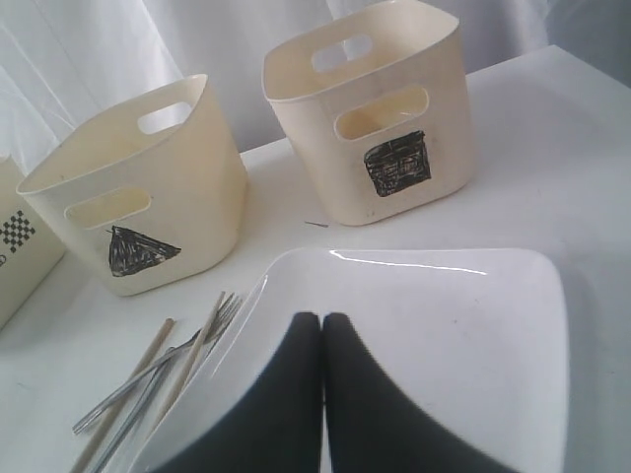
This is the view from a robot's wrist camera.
Q1. Splitting the image down the middle and listing items per half, on which half's list, right or left, does the white plate at [465, 327] not appear?
A1. left

Q2. If only the chopstick at [89, 452] can be moved, which way, right or left, should it go in the camera image to line up with the gripper?
A2. right

